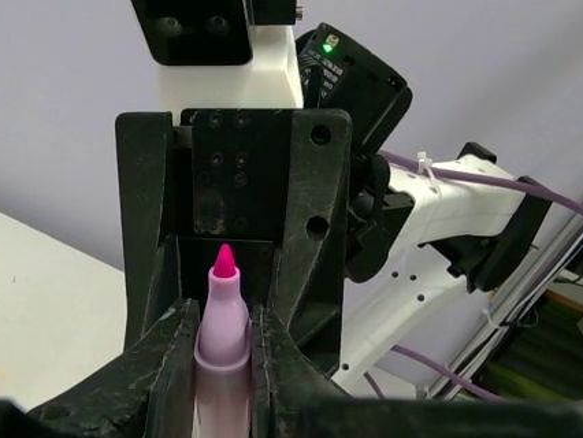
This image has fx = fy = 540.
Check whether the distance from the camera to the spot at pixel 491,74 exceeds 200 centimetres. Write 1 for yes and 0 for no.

0

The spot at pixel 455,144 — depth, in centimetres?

Approx. 70.7 centimetres.

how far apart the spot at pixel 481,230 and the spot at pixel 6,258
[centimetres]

Approx. 62.1 centimetres.

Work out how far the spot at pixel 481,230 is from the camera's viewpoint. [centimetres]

Approx. 48.8 centimetres.

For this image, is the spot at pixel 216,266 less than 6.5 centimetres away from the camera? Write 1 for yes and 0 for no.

0

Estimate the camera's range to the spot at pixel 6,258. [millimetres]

Approx. 728 millimetres.

